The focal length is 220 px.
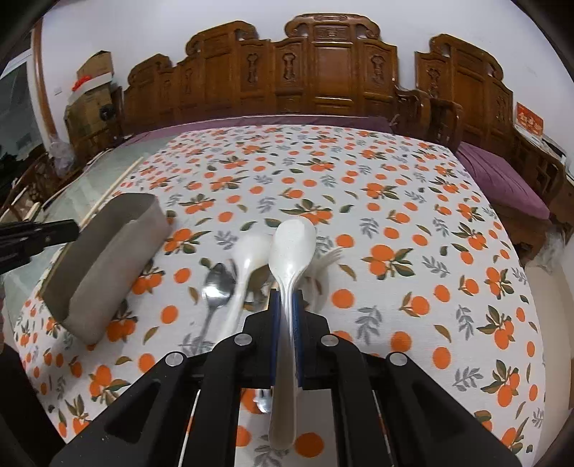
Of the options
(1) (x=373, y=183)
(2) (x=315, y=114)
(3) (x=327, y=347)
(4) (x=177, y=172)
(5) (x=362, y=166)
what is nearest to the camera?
(3) (x=327, y=347)

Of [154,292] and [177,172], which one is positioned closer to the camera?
[154,292]

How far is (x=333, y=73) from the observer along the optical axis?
35.64 inches

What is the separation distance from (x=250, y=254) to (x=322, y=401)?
0.150 m

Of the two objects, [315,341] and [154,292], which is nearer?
[315,341]

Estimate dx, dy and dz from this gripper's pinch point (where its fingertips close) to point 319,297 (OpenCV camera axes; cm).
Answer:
(3.1, 1.4, 7.0)

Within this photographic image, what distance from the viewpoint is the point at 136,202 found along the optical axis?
0.276m

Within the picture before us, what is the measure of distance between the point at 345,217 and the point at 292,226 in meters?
0.139

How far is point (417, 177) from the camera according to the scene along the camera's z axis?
13.37 inches

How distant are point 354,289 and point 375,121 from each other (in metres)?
1.023

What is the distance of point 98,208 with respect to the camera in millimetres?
363

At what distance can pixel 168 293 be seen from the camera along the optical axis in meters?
0.210

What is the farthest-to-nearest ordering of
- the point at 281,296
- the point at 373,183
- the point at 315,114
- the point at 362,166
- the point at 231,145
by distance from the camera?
1. the point at 315,114
2. the point at 231,145
3. the point at 362,166
4. the point at 373,183
5. the point at 281,296

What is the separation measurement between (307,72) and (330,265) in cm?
119.0

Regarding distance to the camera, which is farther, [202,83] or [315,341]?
[202,83]

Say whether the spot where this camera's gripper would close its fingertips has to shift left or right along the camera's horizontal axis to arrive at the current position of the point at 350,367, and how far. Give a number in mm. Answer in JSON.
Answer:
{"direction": "right", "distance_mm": 21}

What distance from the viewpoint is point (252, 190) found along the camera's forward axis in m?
0.332

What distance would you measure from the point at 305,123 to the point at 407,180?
2.481 ft

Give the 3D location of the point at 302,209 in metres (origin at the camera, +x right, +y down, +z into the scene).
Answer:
(0.022, -0.044, 0.290)

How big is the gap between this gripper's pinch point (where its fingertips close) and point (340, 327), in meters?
0.075

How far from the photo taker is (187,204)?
1.065 ft

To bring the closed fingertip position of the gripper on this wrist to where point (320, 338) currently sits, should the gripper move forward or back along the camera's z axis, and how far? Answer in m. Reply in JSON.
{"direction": "back", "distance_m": 0.047}

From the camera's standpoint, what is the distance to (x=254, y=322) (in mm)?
92

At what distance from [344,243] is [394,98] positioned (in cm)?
109.1

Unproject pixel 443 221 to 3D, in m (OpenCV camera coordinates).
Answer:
(0.225, -0.029, 0.256)

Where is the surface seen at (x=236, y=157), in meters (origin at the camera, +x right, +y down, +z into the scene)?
(-0.102, -0.176, 0.427)

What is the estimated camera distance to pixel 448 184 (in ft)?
1.067
